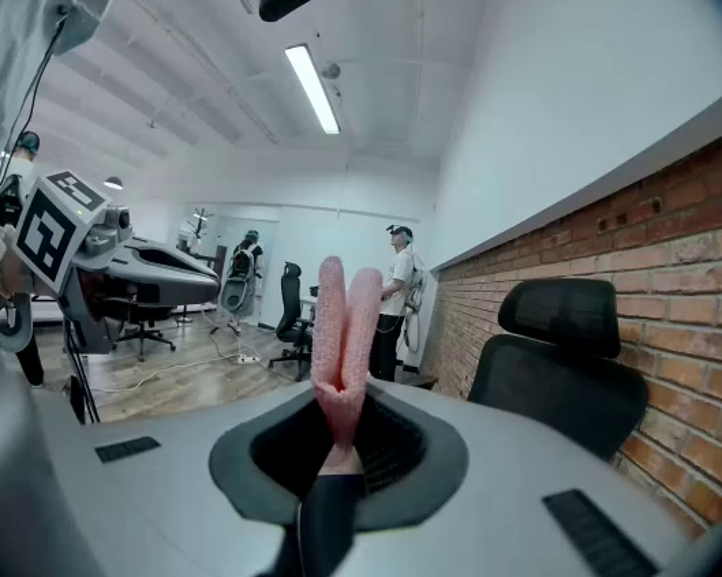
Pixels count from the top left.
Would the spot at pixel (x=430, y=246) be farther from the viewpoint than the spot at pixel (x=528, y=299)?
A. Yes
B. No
A. Yes

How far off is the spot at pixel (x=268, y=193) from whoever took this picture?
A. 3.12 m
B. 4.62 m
A. 3.12 m

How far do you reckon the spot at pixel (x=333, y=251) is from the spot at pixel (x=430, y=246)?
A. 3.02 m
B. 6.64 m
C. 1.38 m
C. 1.38 m

